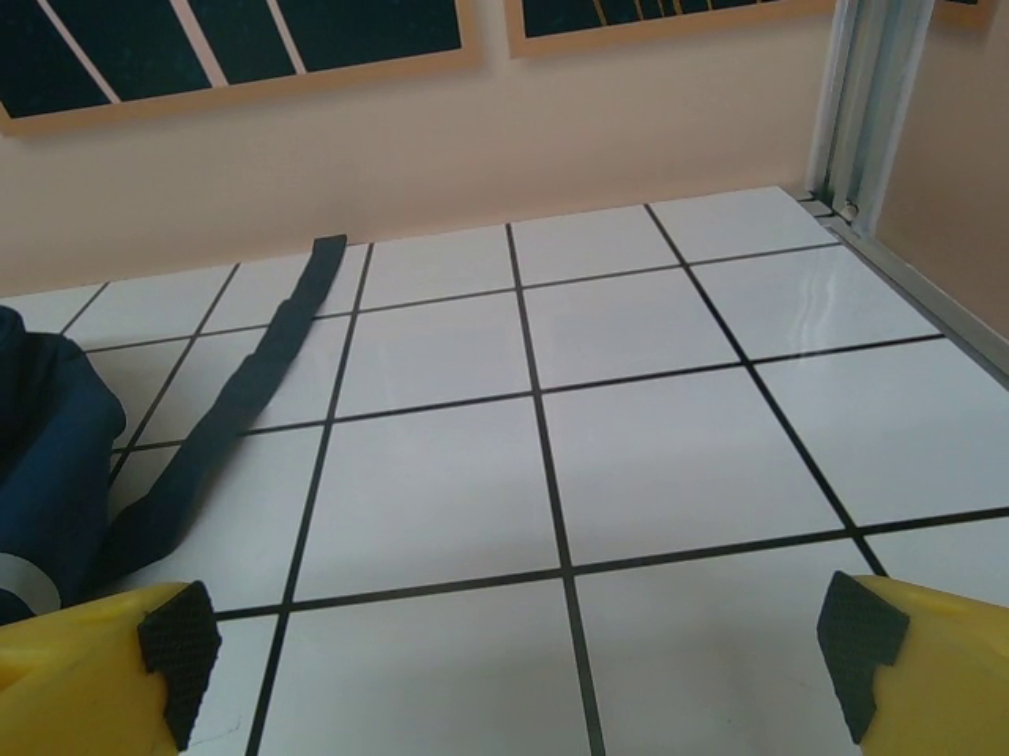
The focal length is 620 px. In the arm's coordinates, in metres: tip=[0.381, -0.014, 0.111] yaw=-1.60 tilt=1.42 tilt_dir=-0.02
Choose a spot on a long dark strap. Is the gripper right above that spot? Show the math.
Long dark strap: at (238, 396)
Going straight down, the gripper lands: below the picture
Error right in the picture ≈ -0.149 m
Error up in the picture ≈ 0.199 m
Picture right, in the arm's axes = (cos(yaw), sin(yaw)) = (cos(-1.60), sin(-1.60)) = (-0.029, -1.000)
Picture up, in the arm's axes = (-sin(yaw), cos(yaw)) = (1.000, -0.029)
Move = error right × picture right + error up × picture up = -0.149 × (-0.029, -1.000) + 0.199 × (1.000, -0.029) = (0.203, 0.143) m
New position = tip + move = (0.381, -0.014) + (0.203, 0.143) = (0.584, 0.129) m
Distance to move = √(0.203² + 0.143²) = 0.248 m
Lined up (within 0.02 m)? 0.248 ≥ 0.02, so no
